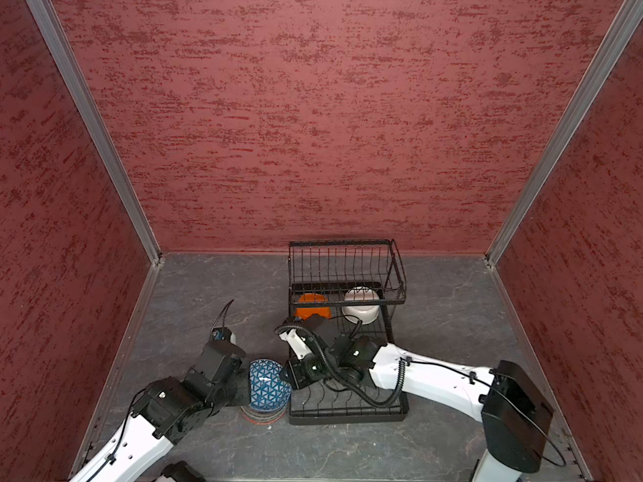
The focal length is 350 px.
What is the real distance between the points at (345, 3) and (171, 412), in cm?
82.9
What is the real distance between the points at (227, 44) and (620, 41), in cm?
85.0
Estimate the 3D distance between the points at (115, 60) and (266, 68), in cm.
34.6
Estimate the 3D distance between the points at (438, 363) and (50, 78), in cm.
98.7
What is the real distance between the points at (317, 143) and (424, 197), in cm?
37.4
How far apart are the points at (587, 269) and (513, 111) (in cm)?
43.5
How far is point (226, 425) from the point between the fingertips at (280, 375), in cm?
19.8
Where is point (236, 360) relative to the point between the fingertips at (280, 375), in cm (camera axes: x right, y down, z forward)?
-5.1, -8.5, -24.4
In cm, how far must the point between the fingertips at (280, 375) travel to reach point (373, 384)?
27.4
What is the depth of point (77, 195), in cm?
86.5
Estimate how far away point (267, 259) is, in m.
1.227
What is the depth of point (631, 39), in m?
0.747
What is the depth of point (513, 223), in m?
1.153
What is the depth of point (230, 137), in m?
0.945
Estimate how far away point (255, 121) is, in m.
0.907
